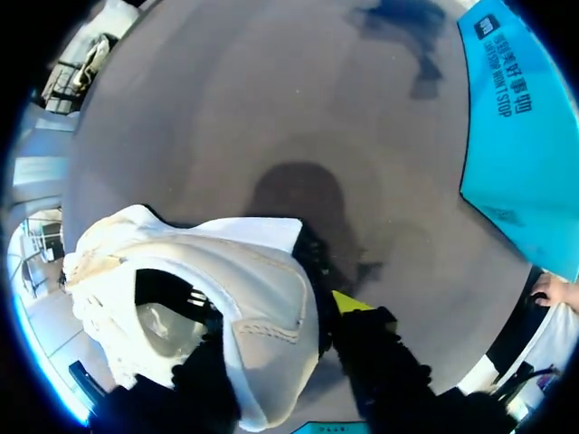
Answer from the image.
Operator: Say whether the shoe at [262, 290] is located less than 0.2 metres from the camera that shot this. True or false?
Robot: True
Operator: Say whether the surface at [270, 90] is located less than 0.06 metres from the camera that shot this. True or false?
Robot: False
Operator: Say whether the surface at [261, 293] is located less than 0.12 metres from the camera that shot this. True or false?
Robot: True
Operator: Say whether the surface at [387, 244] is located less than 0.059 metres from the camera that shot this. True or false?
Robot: False
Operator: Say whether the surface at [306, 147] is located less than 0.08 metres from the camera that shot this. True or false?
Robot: False
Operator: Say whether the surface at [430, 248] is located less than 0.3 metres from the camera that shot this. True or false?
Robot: True
